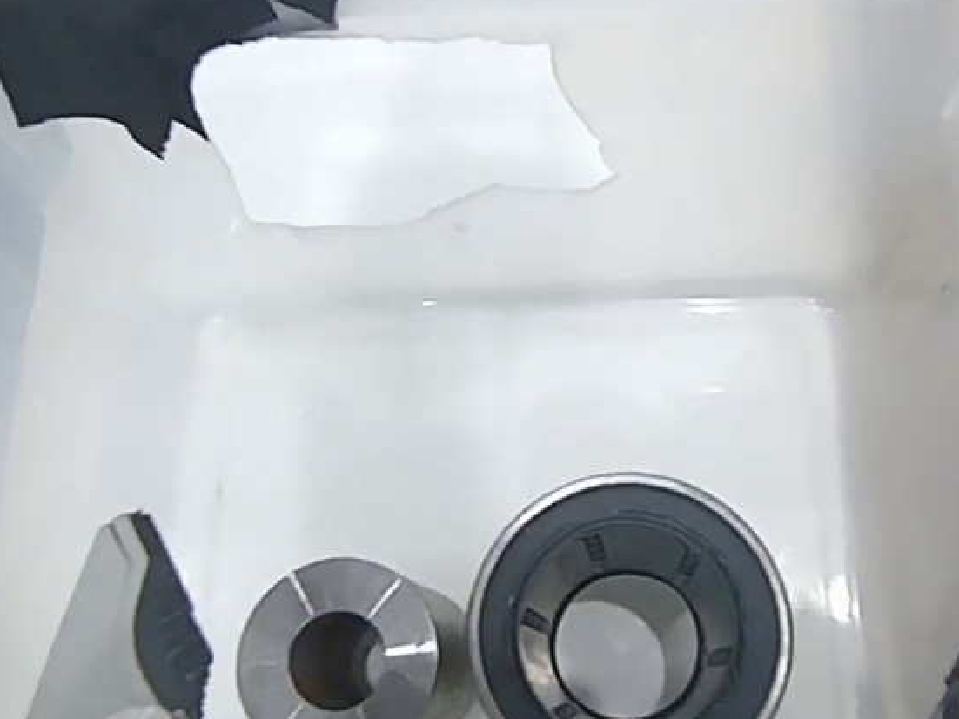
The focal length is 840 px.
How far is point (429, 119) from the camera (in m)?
0.154
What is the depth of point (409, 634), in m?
0.151
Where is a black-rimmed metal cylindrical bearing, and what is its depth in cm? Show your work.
Location: (658, 551)
Opposite edges: (470, 638), (791, 638)
Size in pixels = 791 - 470 = 321 px
Real size ~ 5.0 cm
Depth = focal length * real size / size in pixels = 840 * 5.0 / 321 = 13.1 cm
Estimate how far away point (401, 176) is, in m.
0.171
